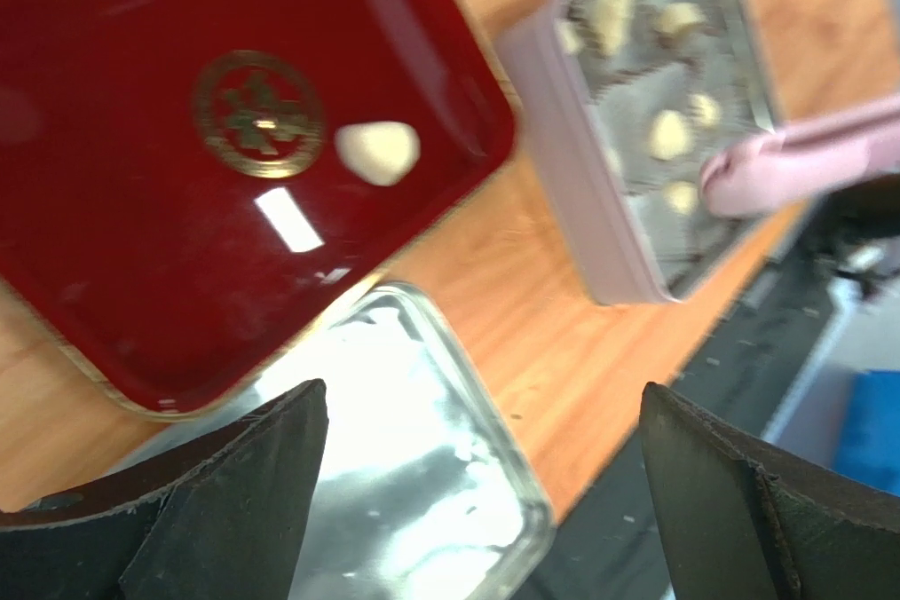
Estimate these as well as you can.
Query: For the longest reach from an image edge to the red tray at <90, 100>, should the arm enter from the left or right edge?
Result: right
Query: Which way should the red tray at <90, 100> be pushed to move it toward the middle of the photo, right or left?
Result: right
